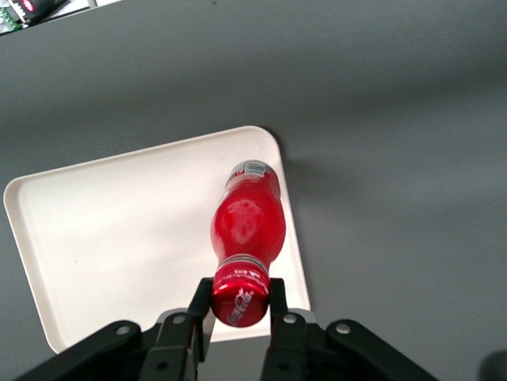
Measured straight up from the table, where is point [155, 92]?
Its height is 0.0 inches.
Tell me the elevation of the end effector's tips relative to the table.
The drop is 9.1 inches.
